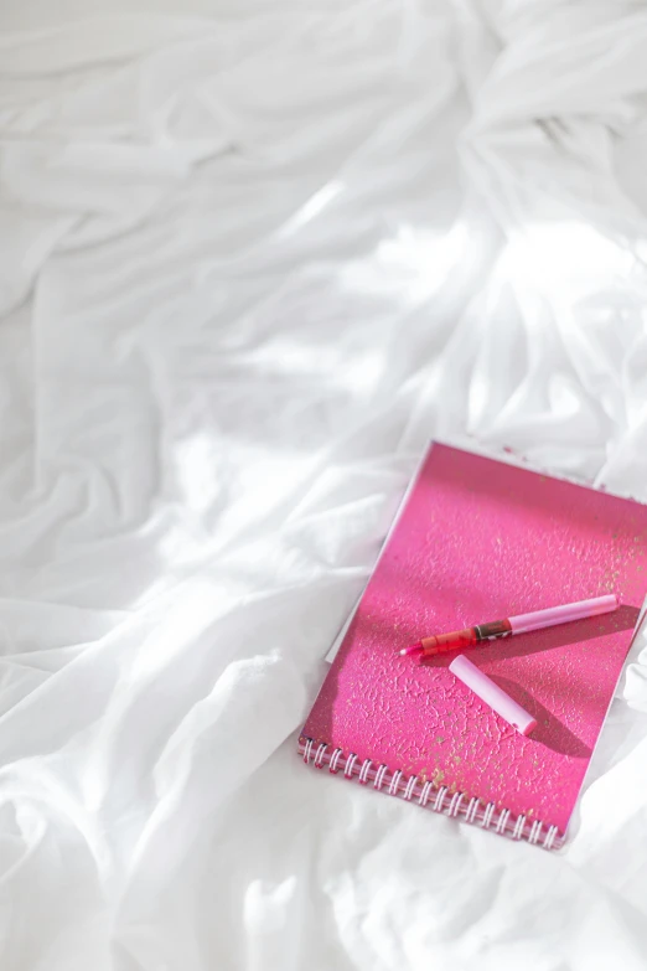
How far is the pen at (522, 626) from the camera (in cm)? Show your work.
Edge pixels: (400, 655), (617, 599)
Real size across the view ~ 18.2 cm
Size in the image = sqrt((617 - 400)**2 + (655 - 599)**2) = 224 px
Focal length ~ 1000 px
Distance from the camera = focal length * real size / size in the image = 1000 * 18.2 / 224 = 81.2 cm
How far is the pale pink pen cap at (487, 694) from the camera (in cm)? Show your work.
Edge pixels: (452, 660), (531, 730)
Real size across the view ~ 8.2 cm
Size in the image = sqrt((531 - 452)**2 + (730 - 660)**2) = 106 px
Distance from the camera = focal length * real size / size in the image = 1000 * 8.2 / 106 = 77.4 cm
